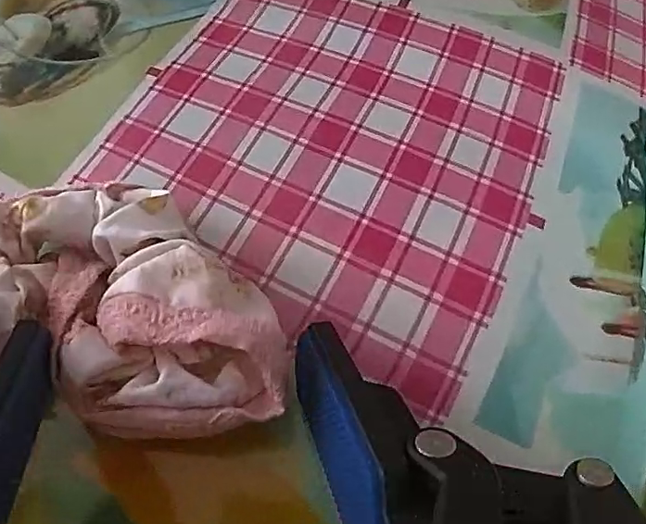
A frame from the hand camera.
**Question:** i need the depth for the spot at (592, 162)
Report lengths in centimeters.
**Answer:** Approximately 15.6 centimeters.

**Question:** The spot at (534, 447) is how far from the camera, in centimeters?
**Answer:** The depth is 12.4 centimeters.

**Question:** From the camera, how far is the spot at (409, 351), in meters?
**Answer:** 0.134 meters or so.

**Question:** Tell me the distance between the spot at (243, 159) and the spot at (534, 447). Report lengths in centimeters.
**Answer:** 10.9 centimeters or so.

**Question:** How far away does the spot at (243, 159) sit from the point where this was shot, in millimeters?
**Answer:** Around 157 millimeters.

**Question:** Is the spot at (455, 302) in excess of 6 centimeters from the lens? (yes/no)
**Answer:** yes

